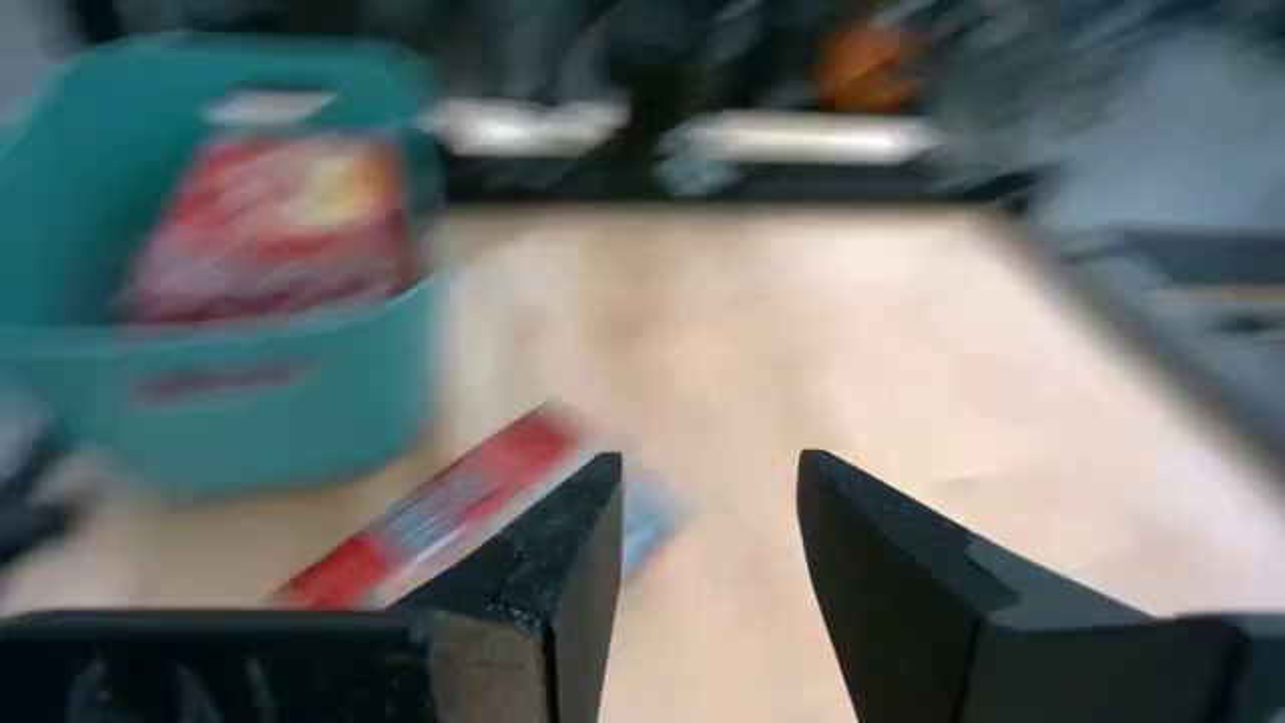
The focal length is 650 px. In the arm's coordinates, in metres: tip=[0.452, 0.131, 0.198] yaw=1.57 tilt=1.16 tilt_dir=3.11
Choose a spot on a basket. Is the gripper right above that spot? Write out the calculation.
Basket: pixel (221, 392)
Going straight down, the gripper lands: below the image
Gap right in the image ~ -0.171 m
Gap up in the image ~ 0.108 m
Image right, in the arm's axes = (cos(yaw), sin(yaw)) = (cos(1.57), sin(1.57)) = (0.001, 1.000)
Image up, in the arm's axes = (-sin(yaw), cos(yaw)) = (-1.000, 0.001)
Move = gap right * image right + gap up * image up = -0.171 * (0.001, 1.000) + 0.108 * (-1.000, 0.001) = (-0.108, -0.171) m
Target = tip + move = (0.452, 0.131) + (-0.108, -0.171) = (0.344, -0.040) m
Length of the move = sqrt((-0.108)**2 + (-0.171)**2) = 0.202 m
Lined up (within 0.02 m)? 0.202 >= 0.02, so no
